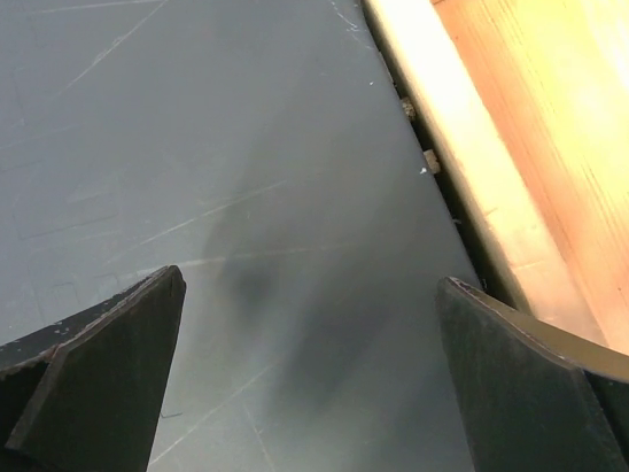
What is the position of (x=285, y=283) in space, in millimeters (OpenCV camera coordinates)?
(-11, 17, 165)

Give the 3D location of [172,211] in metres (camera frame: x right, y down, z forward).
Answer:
(-0.056, -0.009, 0.175)

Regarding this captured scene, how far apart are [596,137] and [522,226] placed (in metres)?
0.07

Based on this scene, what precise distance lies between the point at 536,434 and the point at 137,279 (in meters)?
0.15

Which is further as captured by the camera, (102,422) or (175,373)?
(175,373)

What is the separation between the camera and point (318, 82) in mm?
166

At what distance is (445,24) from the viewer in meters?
0.19

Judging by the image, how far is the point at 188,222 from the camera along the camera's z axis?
173 mm

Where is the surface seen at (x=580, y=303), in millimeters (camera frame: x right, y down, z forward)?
(81, 21, 138)

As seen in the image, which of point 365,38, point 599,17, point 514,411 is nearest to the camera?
point 514,411

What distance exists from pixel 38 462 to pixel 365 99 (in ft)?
0.46

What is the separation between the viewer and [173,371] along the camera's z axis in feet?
0.56

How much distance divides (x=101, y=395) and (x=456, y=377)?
9.3 centimetres

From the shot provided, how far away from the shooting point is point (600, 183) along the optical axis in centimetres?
18.1

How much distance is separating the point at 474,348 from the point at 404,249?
0.164 ft

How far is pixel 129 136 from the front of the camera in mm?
181

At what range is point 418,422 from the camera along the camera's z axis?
15.3 centimetres

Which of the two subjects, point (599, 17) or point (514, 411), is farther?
point (599, 17)

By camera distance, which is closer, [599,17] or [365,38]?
[365,38]

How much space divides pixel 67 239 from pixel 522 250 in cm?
17.3

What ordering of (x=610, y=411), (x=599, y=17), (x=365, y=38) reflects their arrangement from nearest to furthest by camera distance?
(x=610, y=411) → (x=365, y=38) → (x=599, y=17)

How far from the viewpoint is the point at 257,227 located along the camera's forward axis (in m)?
0.17

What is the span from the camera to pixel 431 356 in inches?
6.05
